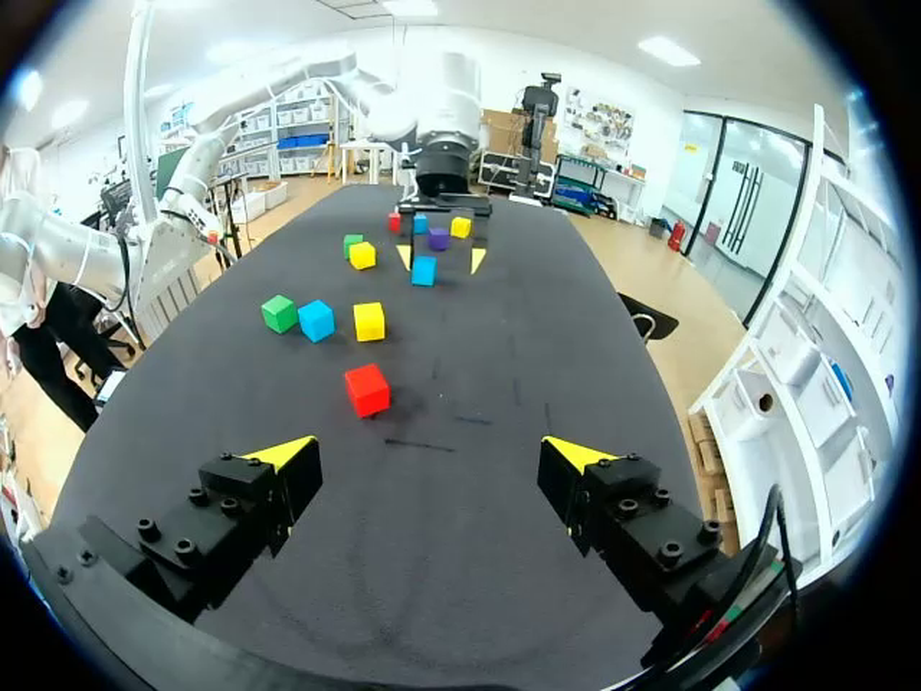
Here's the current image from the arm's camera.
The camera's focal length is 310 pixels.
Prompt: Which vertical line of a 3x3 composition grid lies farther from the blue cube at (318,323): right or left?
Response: Right

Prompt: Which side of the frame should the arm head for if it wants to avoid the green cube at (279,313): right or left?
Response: Right

